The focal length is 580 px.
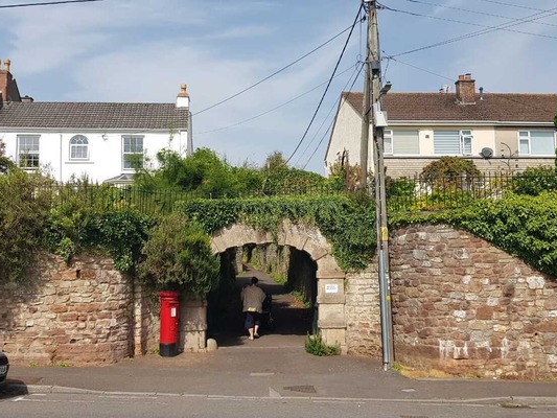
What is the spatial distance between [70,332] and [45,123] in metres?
20.8

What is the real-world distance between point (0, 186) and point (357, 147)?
70.4 feet

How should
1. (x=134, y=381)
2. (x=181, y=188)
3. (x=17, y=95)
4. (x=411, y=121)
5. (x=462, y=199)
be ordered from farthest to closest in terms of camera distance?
1. (x=17, y=95)
2. (x=411, y=121)
3. (x=181, y=188)
4. (x=462, y=199)
5. (x=134, y=381)

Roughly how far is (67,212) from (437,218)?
804 centimetres

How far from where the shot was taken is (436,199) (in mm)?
13582

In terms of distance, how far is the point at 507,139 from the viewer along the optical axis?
1127 inches

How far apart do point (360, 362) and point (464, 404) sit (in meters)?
3.47

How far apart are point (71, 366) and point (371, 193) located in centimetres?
775

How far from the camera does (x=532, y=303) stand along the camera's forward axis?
40.4 feet

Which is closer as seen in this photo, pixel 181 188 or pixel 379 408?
pixel 379 408

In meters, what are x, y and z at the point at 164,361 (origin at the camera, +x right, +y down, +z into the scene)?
(-2.53, 3.39, 13.10)

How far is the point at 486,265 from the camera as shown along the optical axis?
492 inches

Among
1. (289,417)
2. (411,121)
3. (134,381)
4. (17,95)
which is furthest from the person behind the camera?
(17,95)

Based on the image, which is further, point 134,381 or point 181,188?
point 181,188

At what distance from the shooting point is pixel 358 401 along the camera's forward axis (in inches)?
402

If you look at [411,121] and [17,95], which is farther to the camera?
[17,95]

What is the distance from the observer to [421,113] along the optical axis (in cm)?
2937

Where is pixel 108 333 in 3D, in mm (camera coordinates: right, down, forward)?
(-3676, 2699, 12754)

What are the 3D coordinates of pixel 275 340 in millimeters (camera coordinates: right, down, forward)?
(-81, 3535, 15747)

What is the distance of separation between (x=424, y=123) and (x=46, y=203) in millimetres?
20257

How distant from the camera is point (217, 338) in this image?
1608 cm

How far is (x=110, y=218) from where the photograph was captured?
506 inches

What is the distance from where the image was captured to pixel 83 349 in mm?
12567
